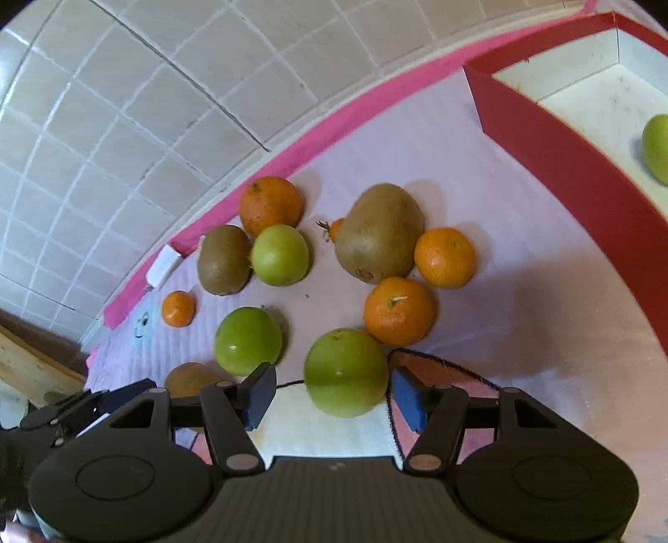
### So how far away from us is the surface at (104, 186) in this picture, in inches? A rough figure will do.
Close to 11in.

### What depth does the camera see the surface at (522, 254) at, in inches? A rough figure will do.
Maybe 7in.

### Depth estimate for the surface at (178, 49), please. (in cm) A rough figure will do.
It's about 20cm away.

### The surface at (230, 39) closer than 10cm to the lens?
no

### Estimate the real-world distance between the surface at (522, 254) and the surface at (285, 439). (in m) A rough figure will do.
Best guess: 0.20m.

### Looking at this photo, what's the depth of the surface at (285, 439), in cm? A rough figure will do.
Roughly 21cm.

